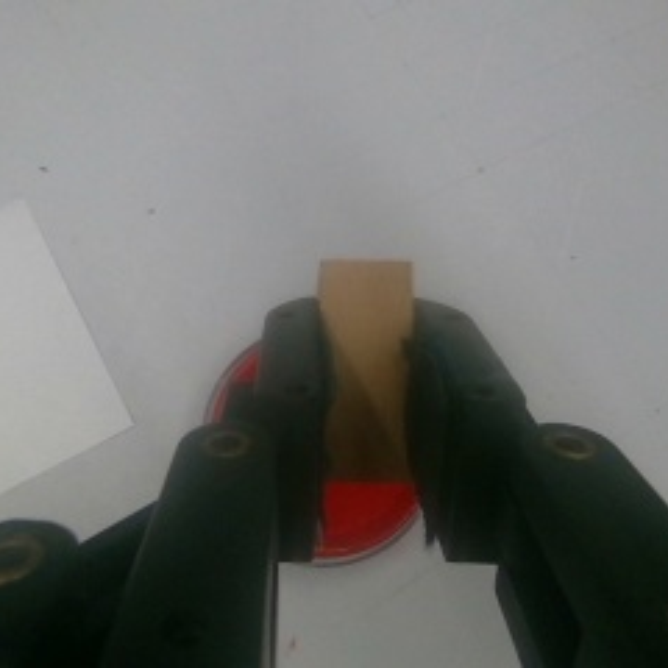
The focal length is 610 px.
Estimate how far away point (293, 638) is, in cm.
19.3
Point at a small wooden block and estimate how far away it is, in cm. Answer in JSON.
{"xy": [366, 288], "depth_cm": 9.7}
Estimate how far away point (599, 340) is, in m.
0.238
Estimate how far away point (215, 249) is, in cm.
23.2
